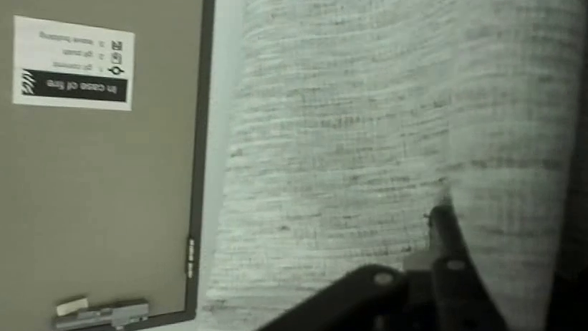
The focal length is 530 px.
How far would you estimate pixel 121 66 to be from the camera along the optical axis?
57.39 inches

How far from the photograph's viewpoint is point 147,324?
155.0cm

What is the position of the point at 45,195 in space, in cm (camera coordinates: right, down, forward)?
(-62.2, 7.6, 141.7)

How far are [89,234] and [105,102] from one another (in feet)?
1.16

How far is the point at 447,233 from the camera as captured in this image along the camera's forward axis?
13.9 cm

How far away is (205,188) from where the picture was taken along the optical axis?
159.0 cm

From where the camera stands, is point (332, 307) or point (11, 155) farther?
point (11, 155)

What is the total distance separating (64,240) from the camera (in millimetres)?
1446

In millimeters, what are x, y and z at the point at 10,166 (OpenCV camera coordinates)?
(-685, 4, 1378)

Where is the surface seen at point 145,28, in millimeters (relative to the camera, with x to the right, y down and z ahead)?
(-392, -367, 1473)

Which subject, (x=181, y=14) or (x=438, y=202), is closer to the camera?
(x=438, y=202)

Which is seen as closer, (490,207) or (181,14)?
(490,207)

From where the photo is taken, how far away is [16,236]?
140.2cm

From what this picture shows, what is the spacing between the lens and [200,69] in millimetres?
1536

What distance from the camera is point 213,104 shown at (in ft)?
5.21

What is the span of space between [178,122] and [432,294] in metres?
1.48

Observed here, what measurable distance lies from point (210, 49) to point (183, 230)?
53.1 centimetres

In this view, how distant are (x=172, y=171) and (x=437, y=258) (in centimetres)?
147.2

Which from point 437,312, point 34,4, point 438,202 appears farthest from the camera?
point 34,4

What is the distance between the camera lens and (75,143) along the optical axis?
4.698ft

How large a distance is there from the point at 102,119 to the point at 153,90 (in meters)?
0.15

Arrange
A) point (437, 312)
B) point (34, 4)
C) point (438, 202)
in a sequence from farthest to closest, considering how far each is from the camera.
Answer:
point (34, 4)
point (438, 202)
point (437, 312)

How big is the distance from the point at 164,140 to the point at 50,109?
285 millimetres
